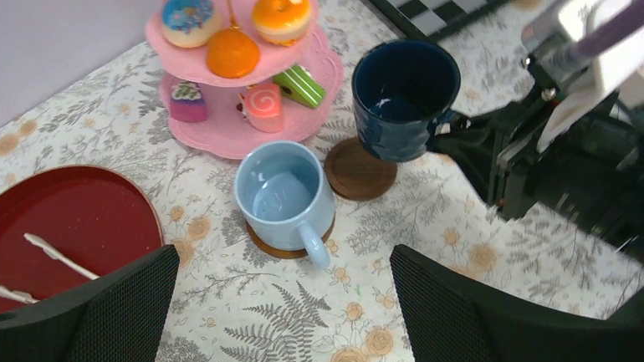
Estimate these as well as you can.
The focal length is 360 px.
> Which direction should a lid resting on the dark-blue cup at [406, 80] be shifted in the image to cover the pink pastry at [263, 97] instead, left or right?
left
> Seen from the camera, is the motion right or left when the hand shifts sideways from where the light-blue cup at [283, 191] is to where the dark-blue cup at [406, 80] is?
right
